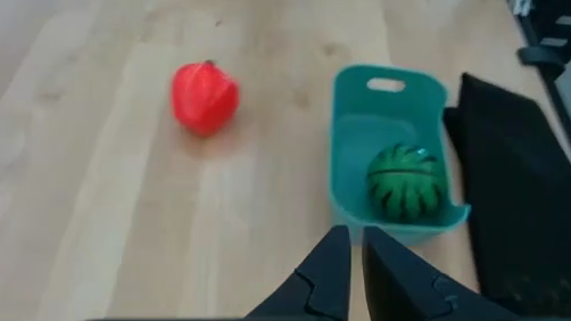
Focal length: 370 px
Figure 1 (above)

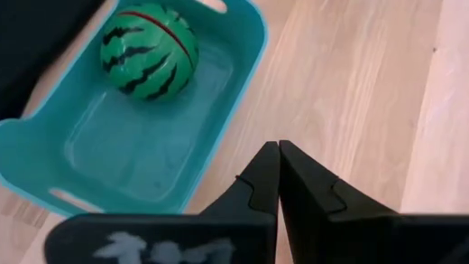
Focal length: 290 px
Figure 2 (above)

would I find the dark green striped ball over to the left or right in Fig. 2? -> Left
